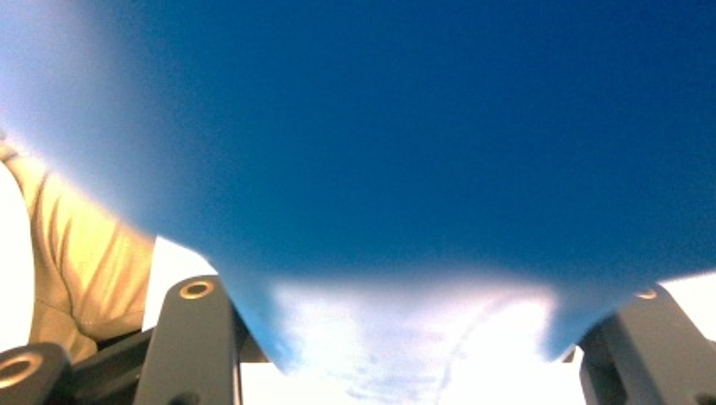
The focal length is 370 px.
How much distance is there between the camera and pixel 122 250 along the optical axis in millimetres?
322

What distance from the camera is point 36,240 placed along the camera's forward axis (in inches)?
11.85

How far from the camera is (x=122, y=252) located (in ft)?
1.057

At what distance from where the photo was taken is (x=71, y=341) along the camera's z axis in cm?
29.7

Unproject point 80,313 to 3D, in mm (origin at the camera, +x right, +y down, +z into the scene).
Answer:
(-239, 96, 314)

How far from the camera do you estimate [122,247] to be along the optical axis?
322 millimetres

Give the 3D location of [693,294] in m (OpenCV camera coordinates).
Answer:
(0.147, 0.041, 0.160)

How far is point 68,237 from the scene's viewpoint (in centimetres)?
30.8

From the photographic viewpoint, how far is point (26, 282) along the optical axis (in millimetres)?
269

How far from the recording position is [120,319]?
1.094ft

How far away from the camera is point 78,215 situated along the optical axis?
0.315m
